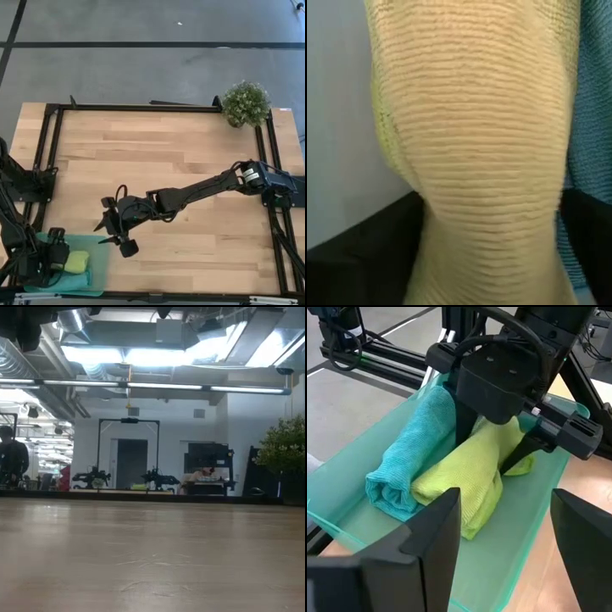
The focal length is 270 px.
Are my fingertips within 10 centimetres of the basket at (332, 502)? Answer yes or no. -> no
